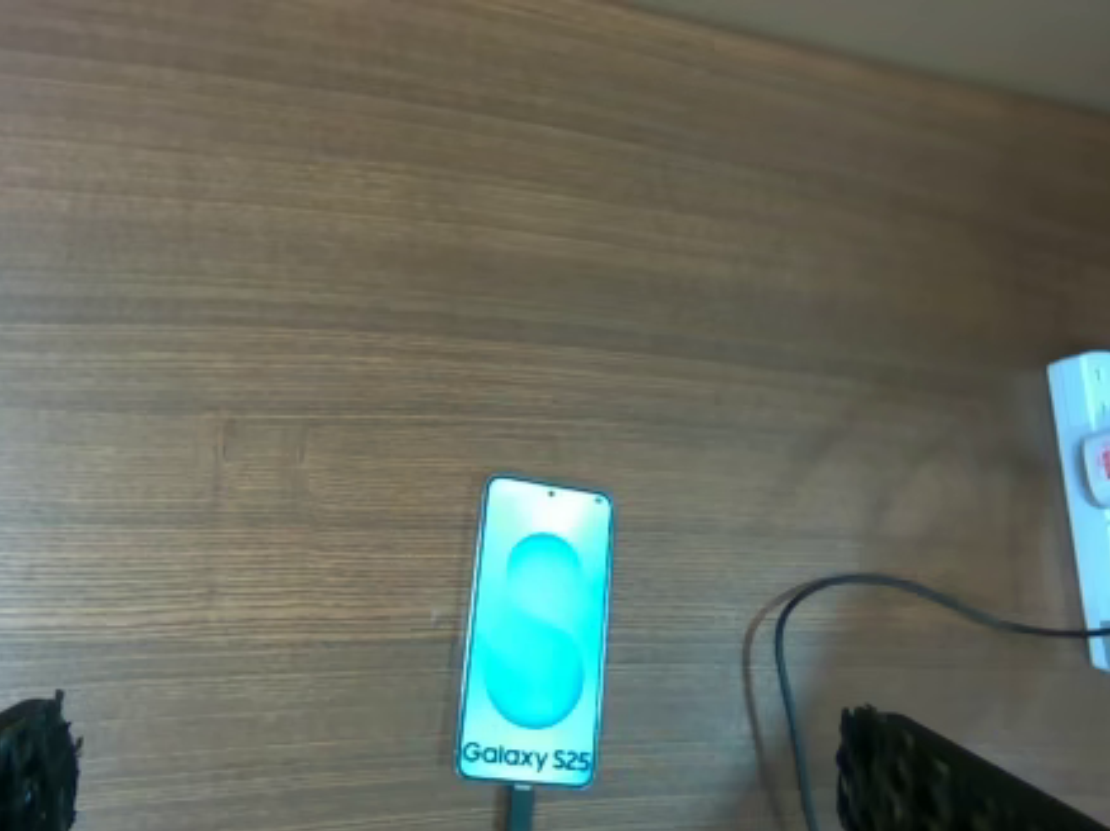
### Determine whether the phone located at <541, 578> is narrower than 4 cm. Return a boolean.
false

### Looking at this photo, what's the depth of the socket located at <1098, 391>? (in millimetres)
527 mm

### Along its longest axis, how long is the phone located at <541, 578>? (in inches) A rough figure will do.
6 in

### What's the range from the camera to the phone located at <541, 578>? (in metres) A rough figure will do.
0.41 m

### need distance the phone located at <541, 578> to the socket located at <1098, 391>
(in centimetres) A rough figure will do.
40 cm

